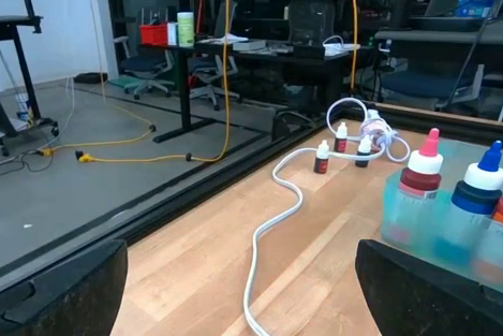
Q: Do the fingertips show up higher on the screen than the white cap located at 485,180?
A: no
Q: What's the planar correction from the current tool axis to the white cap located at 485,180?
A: right by 8.9 inches and down by 1.3 inches
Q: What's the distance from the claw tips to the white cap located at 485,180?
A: 11.7 inches
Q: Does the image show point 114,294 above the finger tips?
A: no
